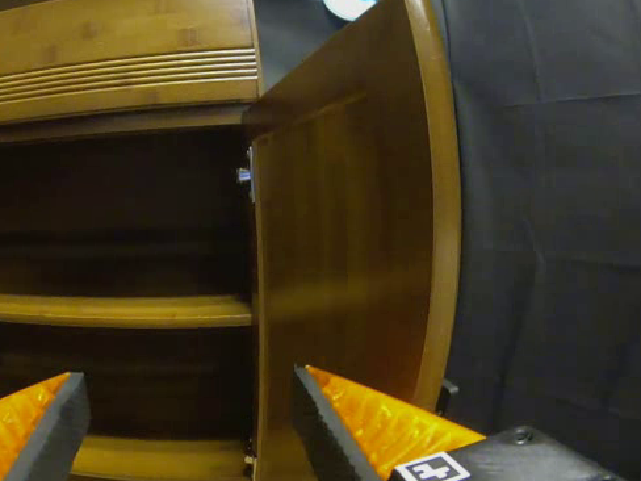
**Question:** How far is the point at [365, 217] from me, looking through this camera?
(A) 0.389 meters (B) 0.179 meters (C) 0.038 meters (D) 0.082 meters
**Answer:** B

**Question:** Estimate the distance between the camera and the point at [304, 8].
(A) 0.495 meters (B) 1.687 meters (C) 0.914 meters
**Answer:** C

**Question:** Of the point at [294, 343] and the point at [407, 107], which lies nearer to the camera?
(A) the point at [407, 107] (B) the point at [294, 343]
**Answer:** A

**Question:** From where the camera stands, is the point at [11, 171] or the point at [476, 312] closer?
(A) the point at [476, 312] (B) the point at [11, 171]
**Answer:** B

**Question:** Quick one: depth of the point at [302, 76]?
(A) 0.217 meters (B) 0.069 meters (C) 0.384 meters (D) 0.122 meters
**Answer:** A

